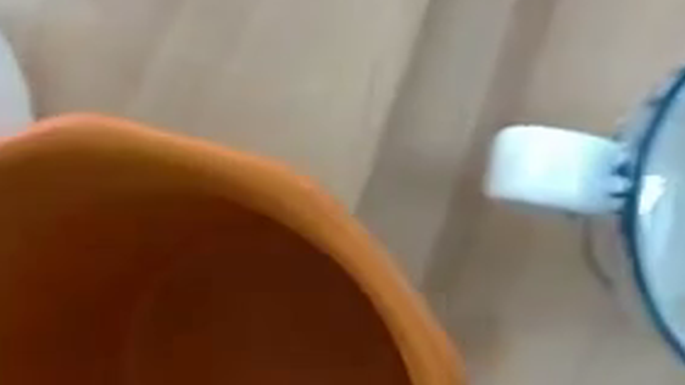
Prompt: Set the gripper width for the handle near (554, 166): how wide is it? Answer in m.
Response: Approx. 0.016 meters.

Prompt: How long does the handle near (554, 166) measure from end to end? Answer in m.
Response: Approx. 0.031 meters.

